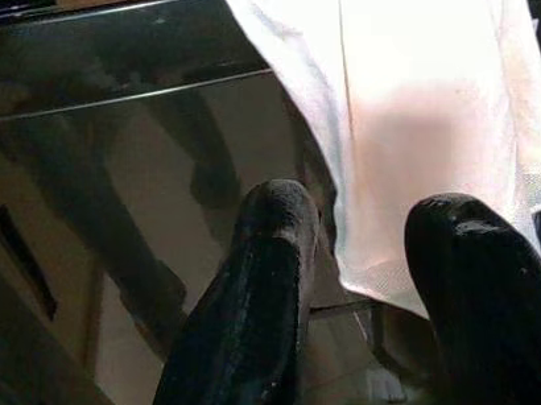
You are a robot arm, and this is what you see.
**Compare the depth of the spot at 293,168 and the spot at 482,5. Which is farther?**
the spot at 293,168

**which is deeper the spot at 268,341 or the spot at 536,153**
the spot at 536,153

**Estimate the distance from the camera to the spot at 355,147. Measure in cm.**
34.8cm

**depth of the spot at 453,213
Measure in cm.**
8.5cm

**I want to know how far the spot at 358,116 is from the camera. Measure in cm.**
33.6cm

